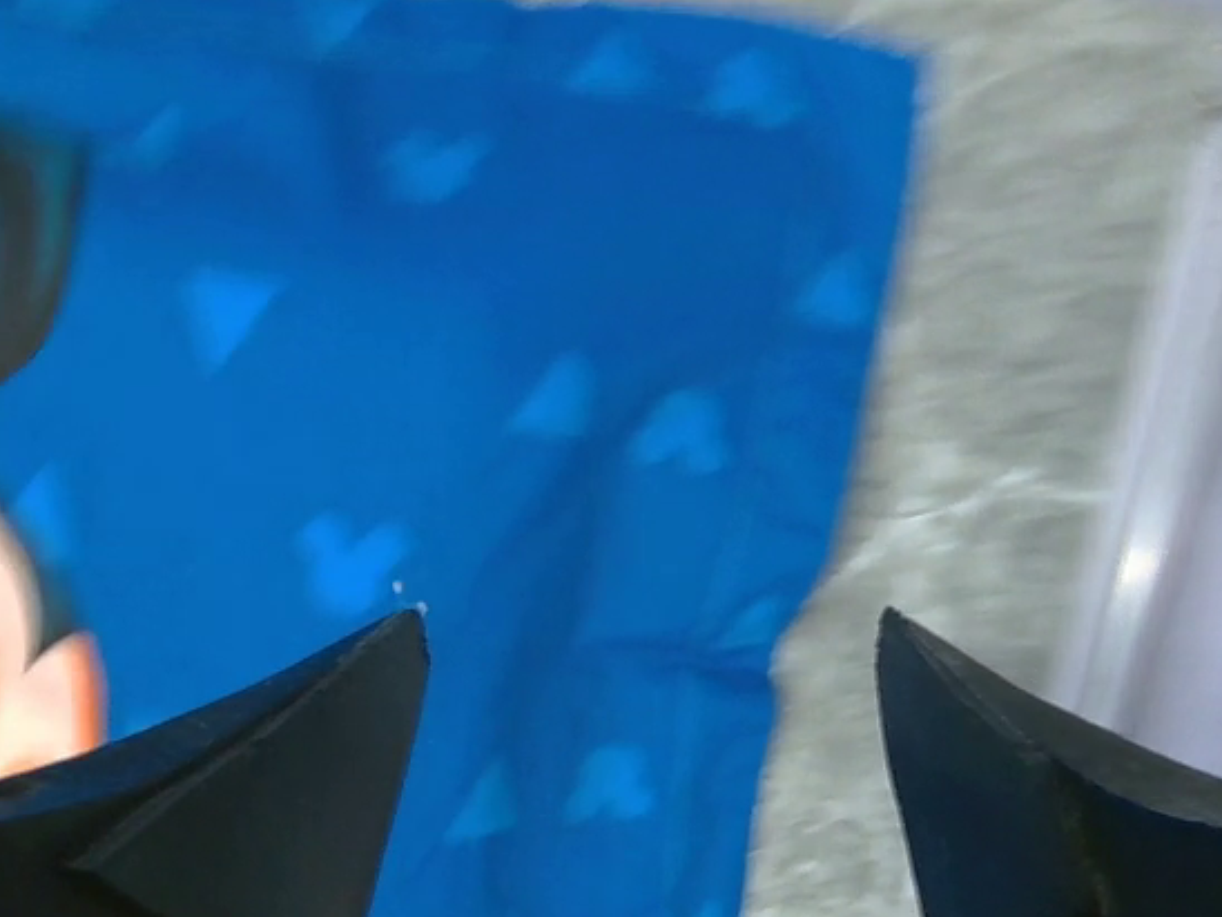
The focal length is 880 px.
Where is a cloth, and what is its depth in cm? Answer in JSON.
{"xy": [469, 306], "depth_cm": 31.6}
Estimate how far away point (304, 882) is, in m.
0.103
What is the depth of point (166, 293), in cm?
30.4
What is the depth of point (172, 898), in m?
0.077
